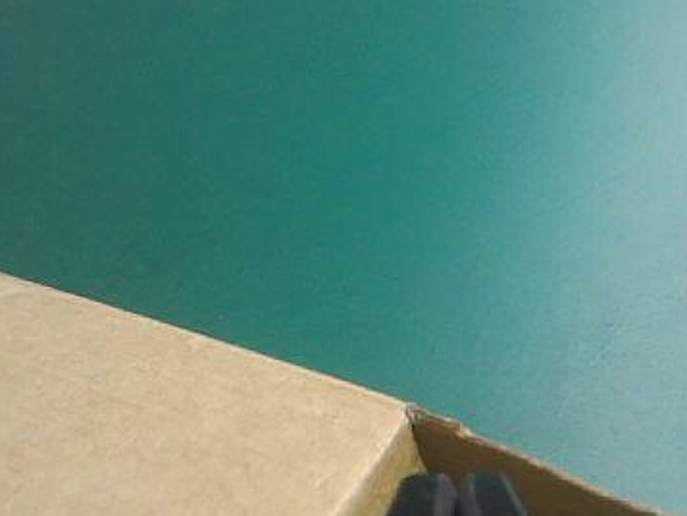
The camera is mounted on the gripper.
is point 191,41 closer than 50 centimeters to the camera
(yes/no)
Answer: No
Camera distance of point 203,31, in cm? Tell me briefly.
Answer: Around 65.4 centimeters.
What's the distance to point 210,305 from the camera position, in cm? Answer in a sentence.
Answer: I'd estimate 52.7 centimeters.
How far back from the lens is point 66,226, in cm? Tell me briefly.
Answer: Roughly 58.7 centimeters.
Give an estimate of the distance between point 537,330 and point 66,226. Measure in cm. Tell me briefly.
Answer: Just about 29.0 centimeters.
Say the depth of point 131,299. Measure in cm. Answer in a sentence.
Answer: Point 131,299 sits about 54.2 centimeters away.
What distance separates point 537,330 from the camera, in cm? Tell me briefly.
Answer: 47.0 centimeters or so.
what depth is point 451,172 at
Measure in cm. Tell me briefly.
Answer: Depth: 53.9 centimeters.
